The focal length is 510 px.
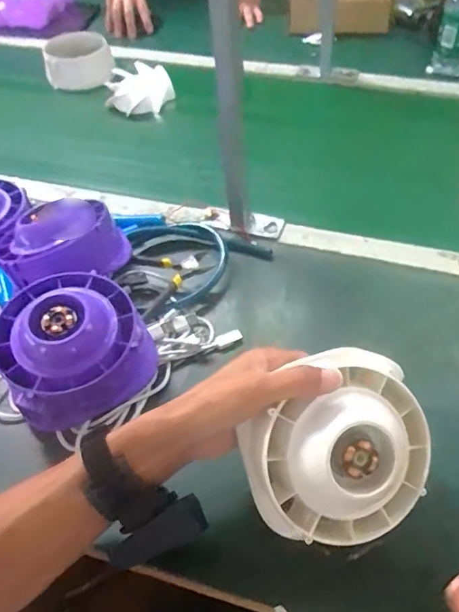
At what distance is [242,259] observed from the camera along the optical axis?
623 millimetres

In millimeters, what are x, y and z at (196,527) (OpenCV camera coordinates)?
(-24, 169, 381)

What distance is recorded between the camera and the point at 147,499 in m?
0.37

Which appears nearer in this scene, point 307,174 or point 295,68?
point 307,174

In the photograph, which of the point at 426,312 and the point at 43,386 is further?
the point at 426,312

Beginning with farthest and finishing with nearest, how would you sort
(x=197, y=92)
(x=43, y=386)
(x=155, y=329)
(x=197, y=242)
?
(x=197, y=92), (x=197, y=242), (x=155, y=329), (x=43, y=386)

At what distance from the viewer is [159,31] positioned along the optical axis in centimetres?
117.5

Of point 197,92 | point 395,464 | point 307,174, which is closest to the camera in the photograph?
point 395,464

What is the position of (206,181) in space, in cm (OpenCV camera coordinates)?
(-3.2, -19.0, 79.9)

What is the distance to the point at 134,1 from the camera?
1164mm

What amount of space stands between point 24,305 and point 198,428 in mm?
239

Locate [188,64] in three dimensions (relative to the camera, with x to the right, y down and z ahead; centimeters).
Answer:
(-7.7, -47.3, 103.3)

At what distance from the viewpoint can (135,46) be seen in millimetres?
1141

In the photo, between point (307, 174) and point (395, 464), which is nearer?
point (395, 464)

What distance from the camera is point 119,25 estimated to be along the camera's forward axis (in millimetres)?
1173

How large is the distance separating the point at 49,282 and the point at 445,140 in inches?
25.32

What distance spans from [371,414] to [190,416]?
0.13 m

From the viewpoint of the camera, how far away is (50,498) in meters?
0.35

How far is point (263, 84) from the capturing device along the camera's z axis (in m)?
0.90

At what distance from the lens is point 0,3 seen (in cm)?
125.1

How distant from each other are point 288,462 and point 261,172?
501 millimetres

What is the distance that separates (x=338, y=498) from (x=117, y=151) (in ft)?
2.24

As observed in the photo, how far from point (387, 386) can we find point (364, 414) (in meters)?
0.03
